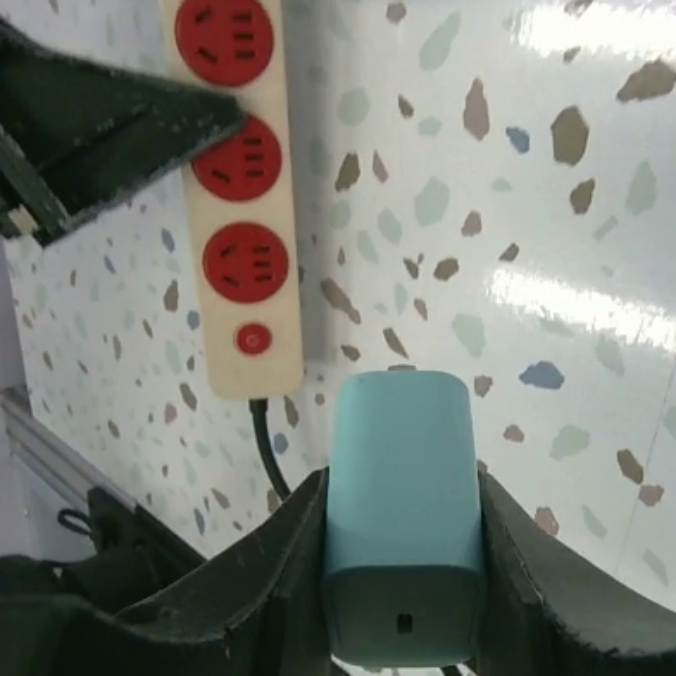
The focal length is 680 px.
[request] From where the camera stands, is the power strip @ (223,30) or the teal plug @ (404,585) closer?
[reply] The teal plug
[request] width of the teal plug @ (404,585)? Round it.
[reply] 3 centimetres
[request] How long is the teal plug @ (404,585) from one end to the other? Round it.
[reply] 6 centimetres
